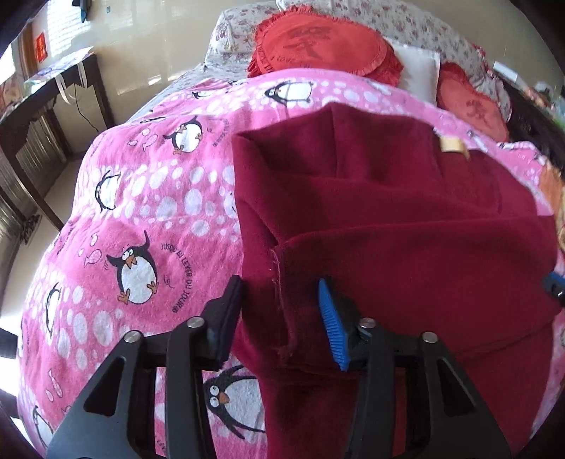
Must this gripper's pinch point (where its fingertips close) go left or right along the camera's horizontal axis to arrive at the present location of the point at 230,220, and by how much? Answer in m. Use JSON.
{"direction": "left", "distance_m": 0.036}

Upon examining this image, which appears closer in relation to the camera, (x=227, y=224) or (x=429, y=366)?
(x=429, y=366)

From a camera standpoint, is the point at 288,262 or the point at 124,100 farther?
the point at 124,100

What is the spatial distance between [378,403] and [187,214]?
6.50 inches

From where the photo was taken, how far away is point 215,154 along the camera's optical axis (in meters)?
0.17

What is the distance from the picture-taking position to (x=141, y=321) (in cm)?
11.3

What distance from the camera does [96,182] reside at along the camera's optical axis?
7.35 inches

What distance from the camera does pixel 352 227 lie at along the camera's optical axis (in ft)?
0.40

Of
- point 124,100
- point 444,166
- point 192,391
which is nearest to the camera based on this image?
point 192,391

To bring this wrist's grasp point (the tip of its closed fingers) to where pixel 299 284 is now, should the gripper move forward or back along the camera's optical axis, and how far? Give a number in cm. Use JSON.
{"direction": "back", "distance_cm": 2.2}

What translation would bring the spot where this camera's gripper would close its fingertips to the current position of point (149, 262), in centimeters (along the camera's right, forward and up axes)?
(-9.3, 0.6, 1.2)

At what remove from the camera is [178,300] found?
0.13 meters

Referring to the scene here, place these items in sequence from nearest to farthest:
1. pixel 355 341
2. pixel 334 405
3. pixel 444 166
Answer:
pixel 355 341
pixel 334 405
pixel 444 166

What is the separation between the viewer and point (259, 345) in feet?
0.33

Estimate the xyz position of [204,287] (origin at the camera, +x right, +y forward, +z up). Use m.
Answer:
(-0.049, 0.134, -0.037)

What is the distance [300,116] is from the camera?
135 mm

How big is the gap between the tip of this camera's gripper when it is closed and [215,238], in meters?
0.06

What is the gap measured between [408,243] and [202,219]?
0.14 m

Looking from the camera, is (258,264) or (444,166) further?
(444,166)

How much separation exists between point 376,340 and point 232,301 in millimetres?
64

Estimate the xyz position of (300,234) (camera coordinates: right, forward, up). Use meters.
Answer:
(0.011, 0.116, -0.002)

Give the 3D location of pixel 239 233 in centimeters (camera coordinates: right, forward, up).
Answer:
(-2.8, 15.5, -0.2)

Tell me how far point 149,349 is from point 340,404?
0.339 ft

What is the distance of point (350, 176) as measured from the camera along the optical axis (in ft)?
0.43

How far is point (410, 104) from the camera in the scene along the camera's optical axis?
21.6 centimetres

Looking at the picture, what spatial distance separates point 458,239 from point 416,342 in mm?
101

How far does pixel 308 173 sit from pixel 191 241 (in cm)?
9.4
